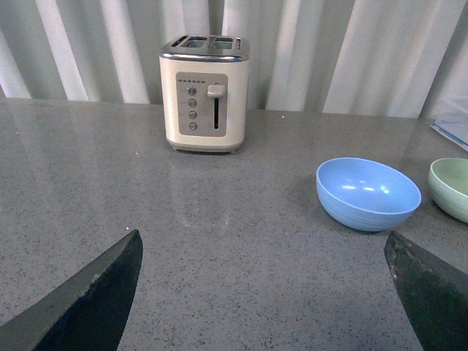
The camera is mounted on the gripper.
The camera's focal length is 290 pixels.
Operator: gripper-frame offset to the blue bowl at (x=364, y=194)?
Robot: right 18.8 centimeters, then down 16.8 centimeters, then forward 29.0 centimeters
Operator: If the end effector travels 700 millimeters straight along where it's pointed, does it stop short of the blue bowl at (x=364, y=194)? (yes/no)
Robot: no
